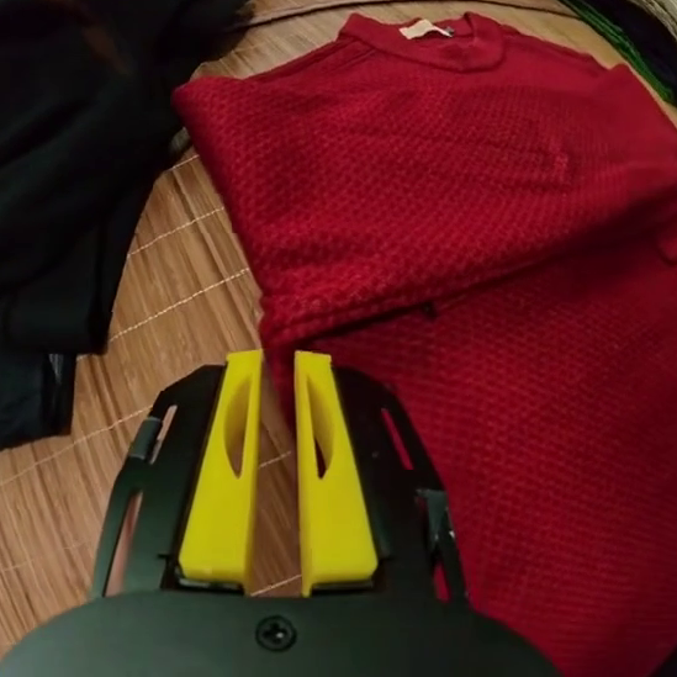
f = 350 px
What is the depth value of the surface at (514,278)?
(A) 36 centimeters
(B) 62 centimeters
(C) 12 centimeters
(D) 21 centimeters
(D) 21 centimeters

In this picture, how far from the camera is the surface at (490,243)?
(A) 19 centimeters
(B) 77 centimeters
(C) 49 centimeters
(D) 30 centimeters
(A) 19 centimeters

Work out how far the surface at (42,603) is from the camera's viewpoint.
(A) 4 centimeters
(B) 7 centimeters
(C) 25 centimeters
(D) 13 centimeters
(D) 13 centimeters

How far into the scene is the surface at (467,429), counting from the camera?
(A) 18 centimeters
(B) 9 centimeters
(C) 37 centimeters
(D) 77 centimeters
(A) 18 centimeters

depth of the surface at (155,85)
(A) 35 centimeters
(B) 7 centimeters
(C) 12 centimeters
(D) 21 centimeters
(D) 21 centimeters

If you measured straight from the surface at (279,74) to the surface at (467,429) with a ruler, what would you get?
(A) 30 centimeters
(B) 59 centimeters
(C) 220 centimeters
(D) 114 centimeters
(A) 30 centimeters

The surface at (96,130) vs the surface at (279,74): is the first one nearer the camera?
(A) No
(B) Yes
(B) Yes

